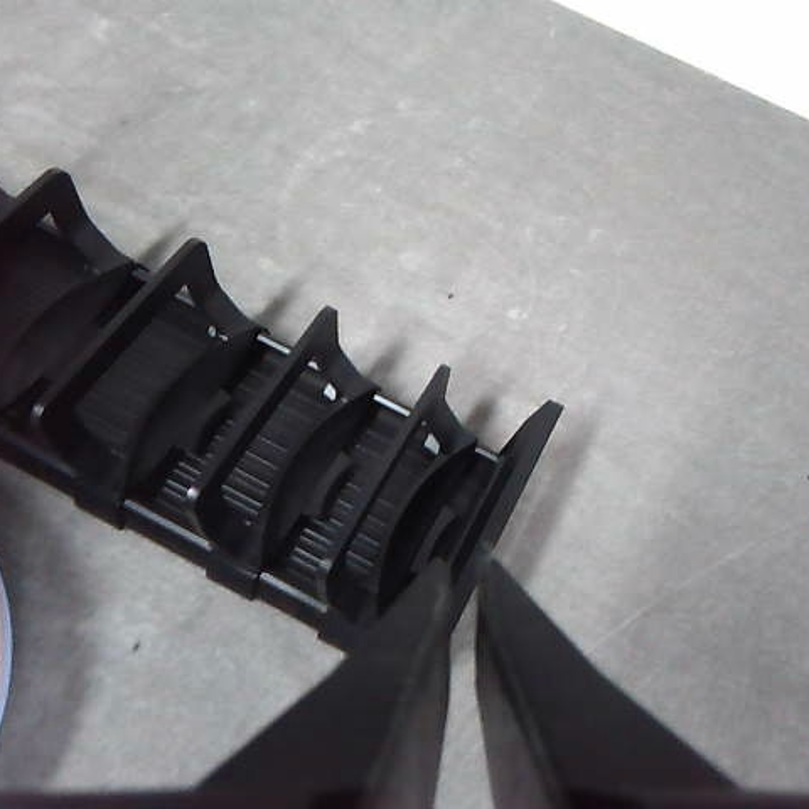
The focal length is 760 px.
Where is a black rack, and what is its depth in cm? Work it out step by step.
Position in the image: (240, 489)
Edge pixels: (111, 524), (222, 292)
Size in the image = √((222 − 111)² + (524 − 292)²) = 257 px
Physical size ≈ 11.6 cm
Distance from the camera = focal length × physical size ÷ size in the image = 760 × 11.6 ÷ 257 = 34.3 cm
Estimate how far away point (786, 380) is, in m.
0.45
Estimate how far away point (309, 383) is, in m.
0.38
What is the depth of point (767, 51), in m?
0.54
